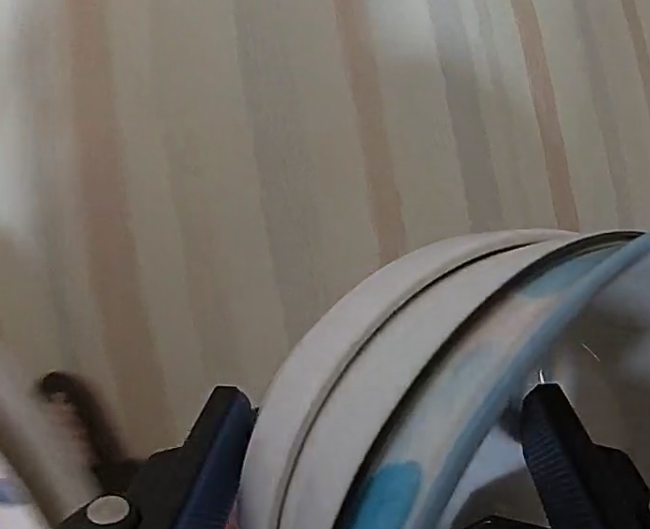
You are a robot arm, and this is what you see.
Which of point x=419, y=417 and point x=116, y=467 is the camera farther from?
Answer:
Point x=116, y=467.
Which of point x=384, y=365 and point x=38, y=40 is the camera farther from?
Answer:
Point x=38, y=40.
Which of point x=39, y=287 and point x=443, y=434 is the camera farther from?
Answer:
Point x=39, y=287.
I'd like the distance from the camera to point x=459, y=11. Give it in millimeters.
Answer:
217 millimeters.
Point x=384, y=365 to point x=116, y=467, how far in millimeters?
Answer:
125 millimeters.
How far are point x=419, y=417 and point x=459, y=11 from each other in millimeters?
Answer:
196 millimeters.
